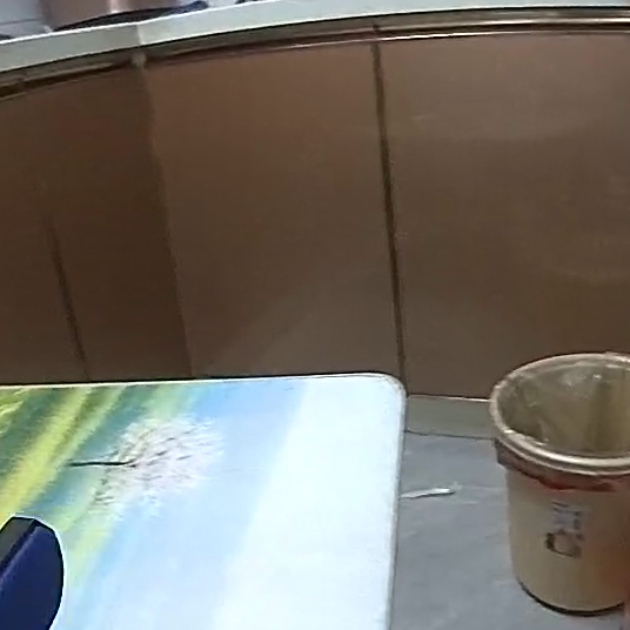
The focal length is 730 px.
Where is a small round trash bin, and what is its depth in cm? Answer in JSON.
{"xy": [578, 426], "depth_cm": 100.2}
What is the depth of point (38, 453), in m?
0.546
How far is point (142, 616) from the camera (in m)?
0.379
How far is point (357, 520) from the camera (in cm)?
44.7
